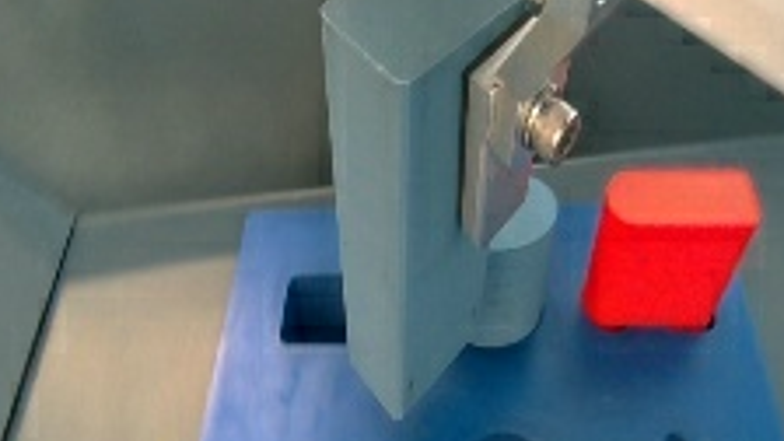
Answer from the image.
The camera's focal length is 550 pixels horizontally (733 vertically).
> teleop here, will the block @ column 670, row 243 fit between the pads at 7 centimetres open?
Options: No | Yes
Yes
> How far does the camera sit from the block @ column 670, row 243?
Options: 19.7 centimetres | 10.7 centimetres
19.7 centimetres
